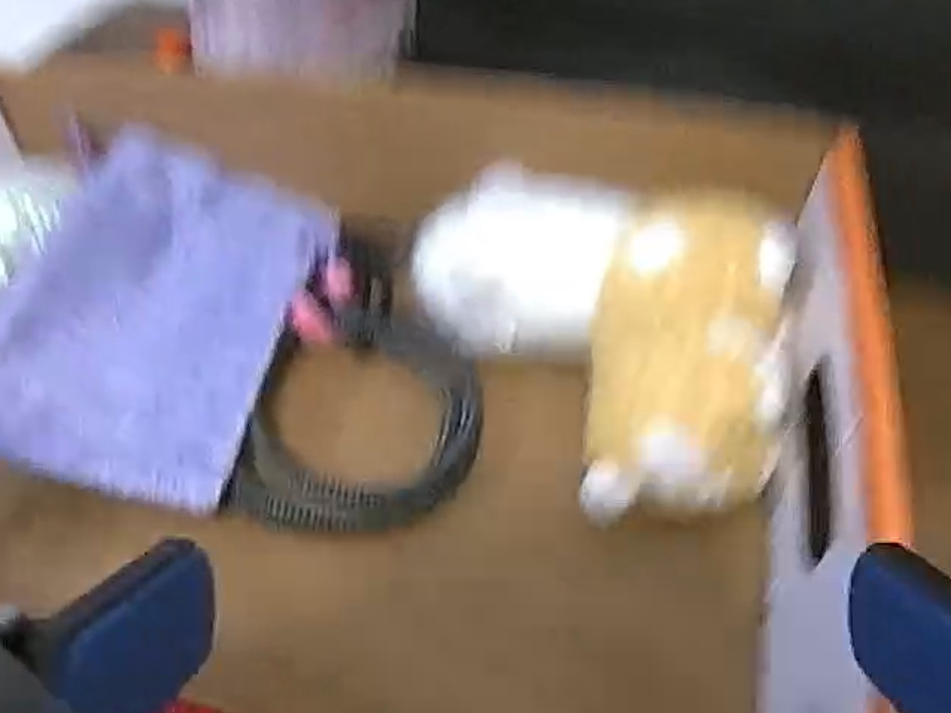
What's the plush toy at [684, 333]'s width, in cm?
5.6 centimetres
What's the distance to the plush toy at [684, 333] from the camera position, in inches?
12.1 inches
